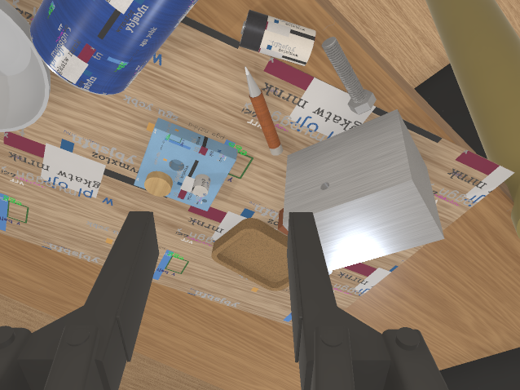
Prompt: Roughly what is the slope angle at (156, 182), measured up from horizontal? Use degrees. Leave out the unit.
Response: 1

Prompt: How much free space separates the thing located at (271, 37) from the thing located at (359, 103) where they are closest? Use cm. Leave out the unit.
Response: 0.8

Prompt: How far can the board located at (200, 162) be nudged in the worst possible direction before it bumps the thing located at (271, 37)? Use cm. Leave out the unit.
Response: 10.4

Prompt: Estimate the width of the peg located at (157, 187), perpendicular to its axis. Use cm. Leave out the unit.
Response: 2.6

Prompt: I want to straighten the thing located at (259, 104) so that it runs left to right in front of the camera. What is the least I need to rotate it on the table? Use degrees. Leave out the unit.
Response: 72

